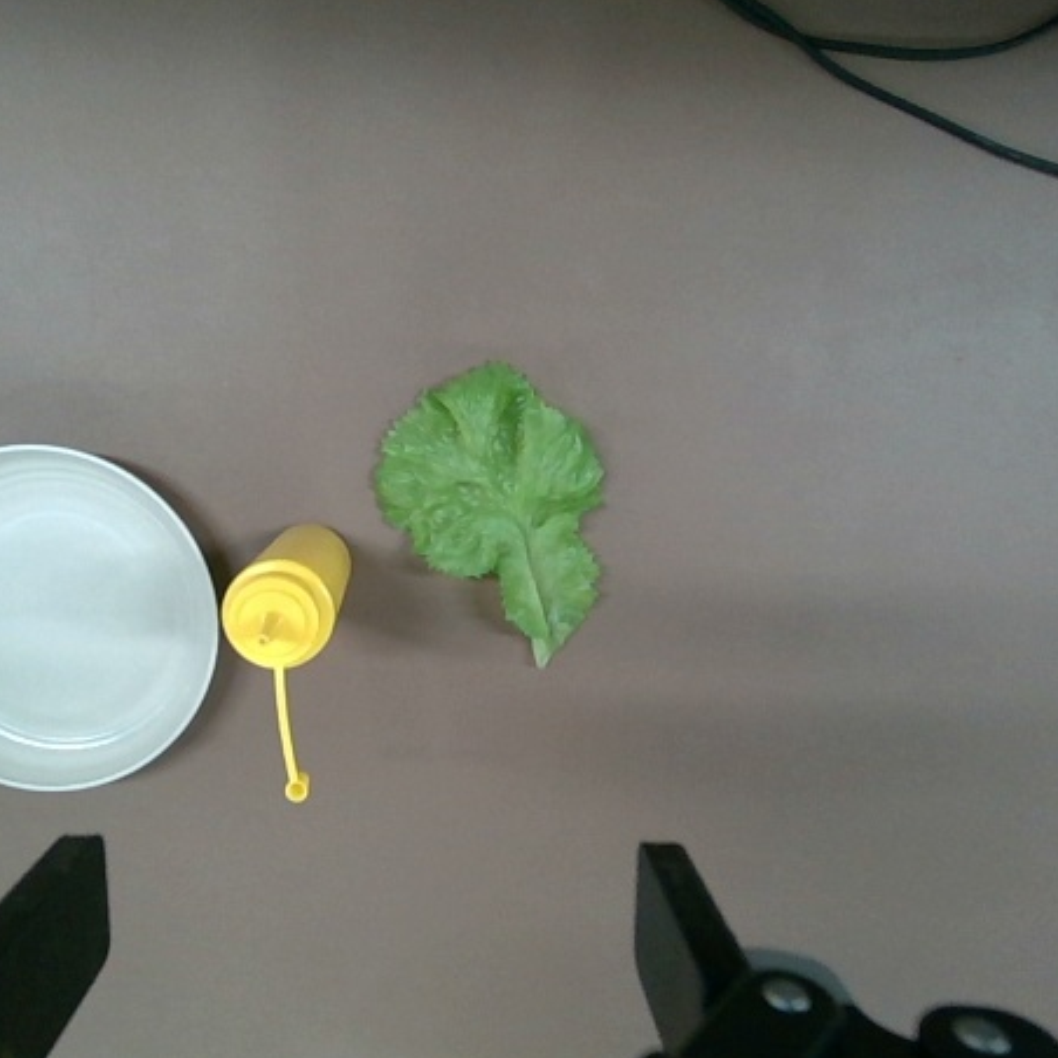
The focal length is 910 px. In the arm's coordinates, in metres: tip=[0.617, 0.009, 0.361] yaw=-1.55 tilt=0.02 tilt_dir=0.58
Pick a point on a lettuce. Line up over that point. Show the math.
Lettuce: at (492, 497)
Spot straight below the gripper: (419, 571)
Gap right in the picture ≈ 0.042 m
Gap up in the picture ≈ 0.044 m
Picture right, in the arm's axes = (cos(yaw), sin(yaw)) = (cos(-1.55), sin(-1.55)) = (0.021, -1.000)
Picture up, in the arm's axes = (-sin(yaw), cos(yaw)) = (1.000, 0.021)
Move = gap right · picture right + gap up · picture up = 0.042 · (0.021, -1.000) + 0.044 · (1.000, 0.021) = (0.045, -0.041) m
New position = tip + move = (0.617, 0.009) + (0.045, -0.041) = (0.662, -0.032) m
Length of the move = √(0.045² + (-0.041)²) = 0.061 m
Lined up to begin with (within 0.02 m)? 0.061 ≥ 0.02, so no
